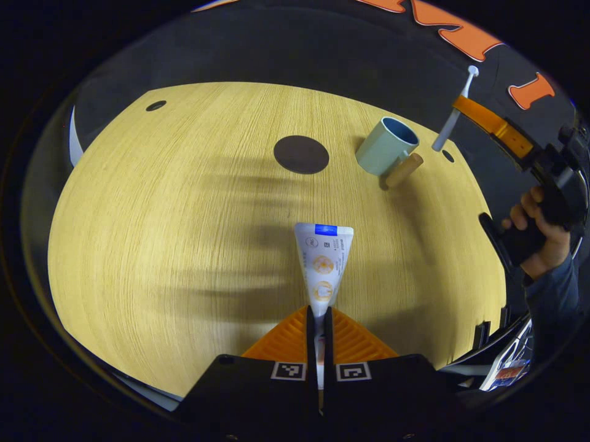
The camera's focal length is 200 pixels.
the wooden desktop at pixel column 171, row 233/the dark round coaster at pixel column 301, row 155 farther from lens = dark round coaster
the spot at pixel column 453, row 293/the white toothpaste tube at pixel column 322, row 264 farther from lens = spot at pixel column 453, row 293
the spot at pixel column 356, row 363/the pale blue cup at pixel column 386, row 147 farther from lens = pale blue cup at pixel column 386, row 147
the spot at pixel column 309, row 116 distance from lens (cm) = 39.0
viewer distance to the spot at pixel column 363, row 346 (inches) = 3.1
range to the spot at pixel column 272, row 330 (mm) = 105
